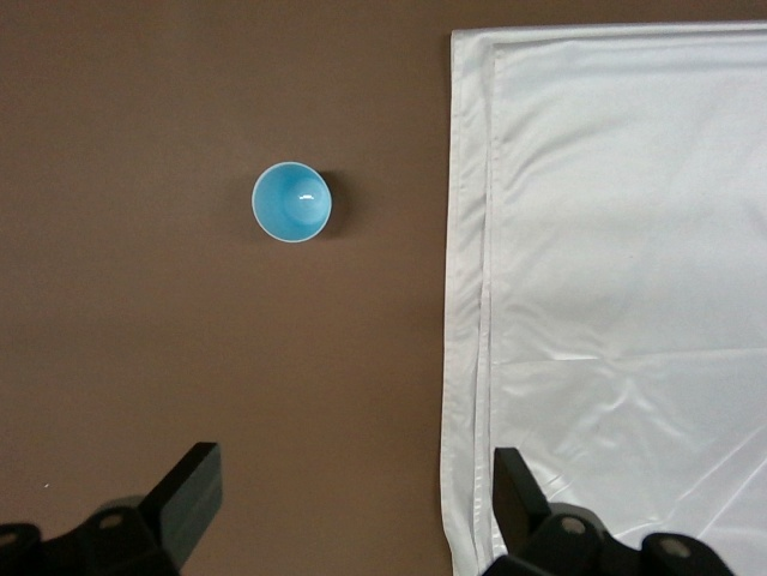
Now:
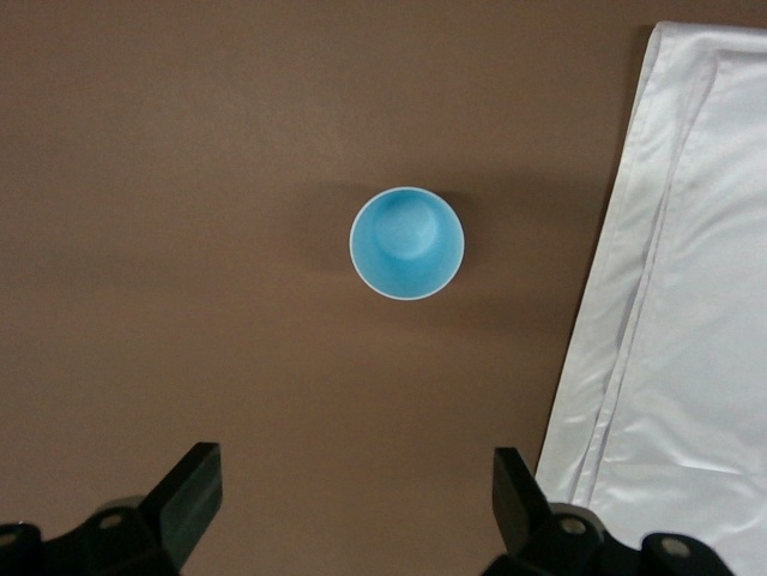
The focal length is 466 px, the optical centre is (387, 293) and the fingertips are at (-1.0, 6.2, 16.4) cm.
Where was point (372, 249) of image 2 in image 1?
[281, 217]
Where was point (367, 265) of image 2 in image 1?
[271, 224]
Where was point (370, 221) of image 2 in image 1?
[277, 197]
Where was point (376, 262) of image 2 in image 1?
[284, 225]
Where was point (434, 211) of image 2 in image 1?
[322, 185]
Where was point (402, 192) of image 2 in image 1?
[290, 168]
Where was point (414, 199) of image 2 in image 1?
[306, 178]
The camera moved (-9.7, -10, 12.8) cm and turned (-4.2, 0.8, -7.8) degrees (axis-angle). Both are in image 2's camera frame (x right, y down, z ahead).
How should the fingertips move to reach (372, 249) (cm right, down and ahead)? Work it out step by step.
In image 1: (281, 217)
Lens distortion: small
With the camera's turn undone = (281, 217) rotated by (4.2, -0.8, 7.8) degrees = (286, 167)
Shift in x = 286 - 372 = -86 px
Pixels from centre = 286 - 387 = -101 px
Depth = (focal length · move right - pixels from centre · move ahead) / shift = (466 · (-9.7) - (-101) · 12.8) / (-86) = (-4520.2 - (-1292.8)) / (-86) = -3227.4 / (-86) = 37.5 cm
Right of the camera = (x - centre x) · depth / focal length = (372 - 387) · 37.5 / 466 = -1.2 cm
Down from the camera = (y - centre y) · depth / focal length = (249 - 293) · 37.5 / 466 = -3.5 cm
From the fingertips = (right, down, depth) - fingertips = (-1.2, -3.5, 37.5) - (-1.0, 6.2, 16.4) = (-0.2, -9.7, 21.1) cm
Between the fingers? no
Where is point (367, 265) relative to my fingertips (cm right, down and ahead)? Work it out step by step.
In image 1: (271, 224)
Lens distortion: small
With the camera's turn undone = (271, 224) rotated by (4.2, -0.8, 7.8) degrees = (275, 173)
Shift in x = 275 - 367 = -92 px
Pixels from centre = 275 - 387 = -112 px
Depth = (focal length · move right - pixels from centre · move ahead) / shift = (466 · (-9.7) - (-112) · 12.8) / (-92) = (-4520.2 - (-1433.6)) / (-92) = -3086.6 / (-92) = 33.5 cm
Right of the camera = (x - centre x) · depth / focal length = (367 - 387) · 33.5 / 466 = -1.4 cm
Down from the camera = (y - centre y) · depth / focal length = (265 - 293) · 33.5 / 466 = -2.0 cm
From the fingertips = (right, down, depth) - fingertips = (-1.4, -2.0, 33.5) - (-1.0, 6.2, 16.4) = (-0.4, -8.2, 17.1) cm
Between the fingers? no
